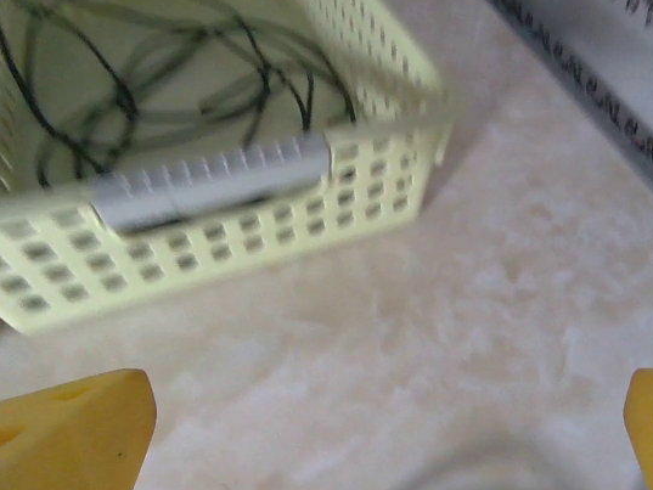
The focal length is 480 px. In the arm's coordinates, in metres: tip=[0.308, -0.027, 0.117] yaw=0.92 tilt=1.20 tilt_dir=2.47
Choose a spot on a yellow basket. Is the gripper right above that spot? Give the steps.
Yellow basket: pixel (69, 266)
Going straight down, the gripper lands: below the image
Error right in the image ≈ -0.121 m
Error up in the image ≈ 0.075 m
Image right, in the arm's axes = (cos(yaw), sin(yaw)) = (cos(0.92), sin(0.92)) = (0.606, 0.796)
Image up, in the arm's axes = (-sin(yaw), cos(yaw)) = (-0.796, 0.606)
Move = error right * image right + error up * image up = -0.121 * (0.606, 0.796) + 0.075 * (-0.796, 0.606) = (-0.133, -0.051) m
Goal = tip + move = (0.308, -0.027) + (-0.133, -0.051) = (0.175, -0.078) m
Distance to move = sqrt((-0.133)^2 + (-0.051)^2) = 0.142 m
Lined up (within 0.02 m)? 0.142 >= 0.02, so no
